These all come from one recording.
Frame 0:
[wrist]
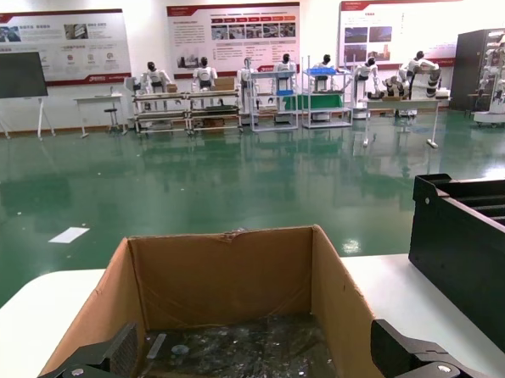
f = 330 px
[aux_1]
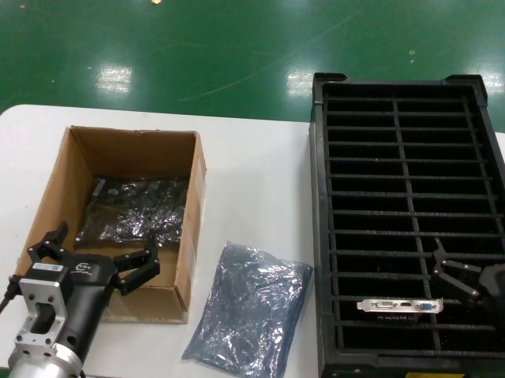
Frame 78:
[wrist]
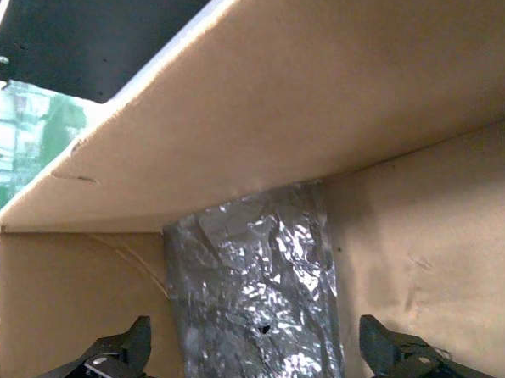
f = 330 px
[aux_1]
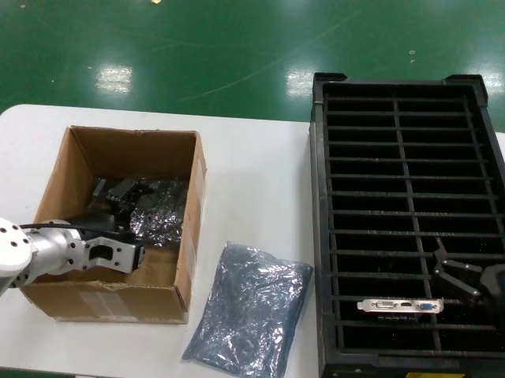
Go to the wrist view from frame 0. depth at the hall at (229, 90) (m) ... 6.48
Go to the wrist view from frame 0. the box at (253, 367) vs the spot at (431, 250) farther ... spot at (431, 250)
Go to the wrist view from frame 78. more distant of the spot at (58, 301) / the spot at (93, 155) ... spot at (58, 301)
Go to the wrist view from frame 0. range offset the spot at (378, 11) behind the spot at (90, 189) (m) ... 3.24
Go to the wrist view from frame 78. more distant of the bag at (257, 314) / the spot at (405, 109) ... bag at (257, 314)
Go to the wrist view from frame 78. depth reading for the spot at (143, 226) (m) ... 0.27
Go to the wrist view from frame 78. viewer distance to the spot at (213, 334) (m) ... 0.25
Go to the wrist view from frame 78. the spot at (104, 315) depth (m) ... 0.25
